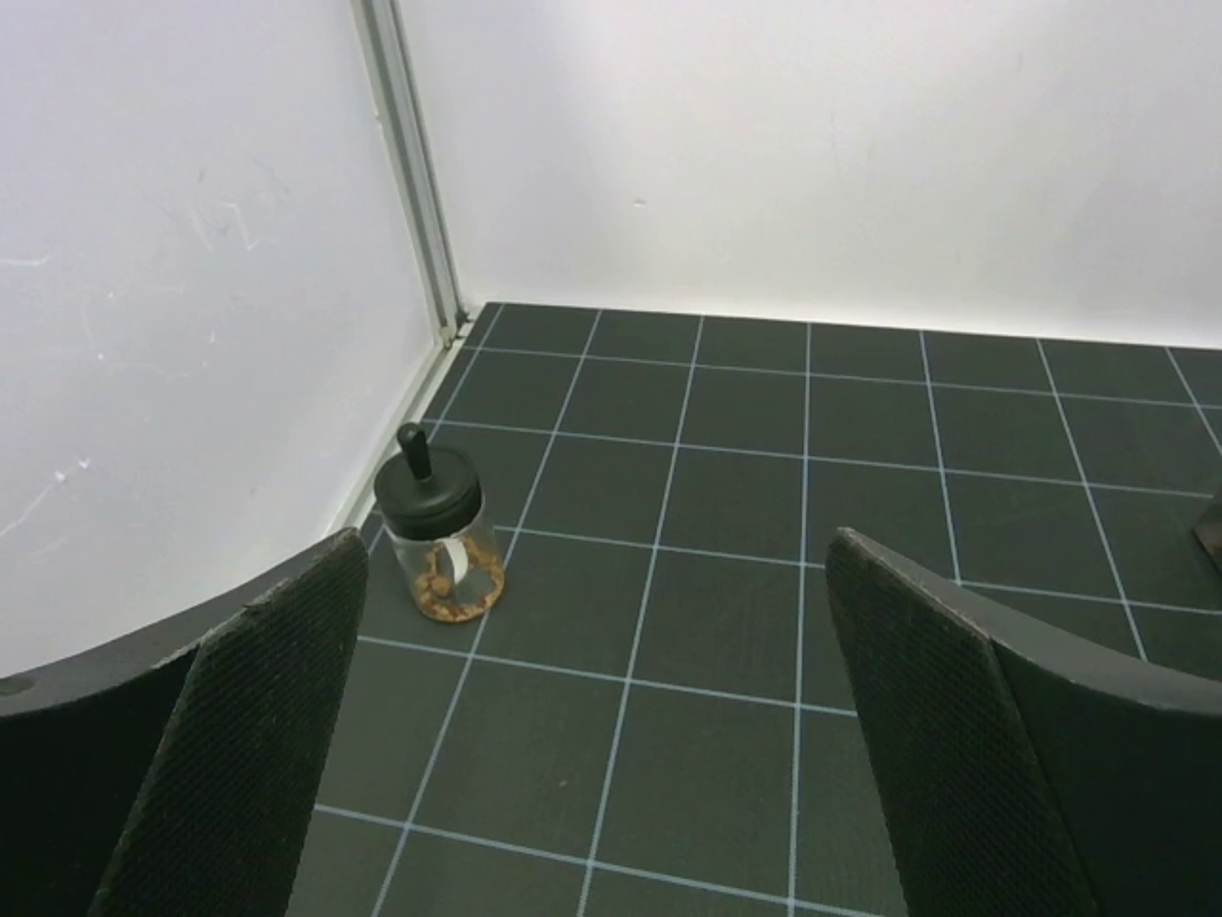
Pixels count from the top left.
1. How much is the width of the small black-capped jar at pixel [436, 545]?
I'd say 0.060 m.
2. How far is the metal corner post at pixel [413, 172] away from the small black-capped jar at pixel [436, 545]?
Around 0.402 m, point to point.
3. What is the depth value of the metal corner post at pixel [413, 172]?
0.687 m from the camera.
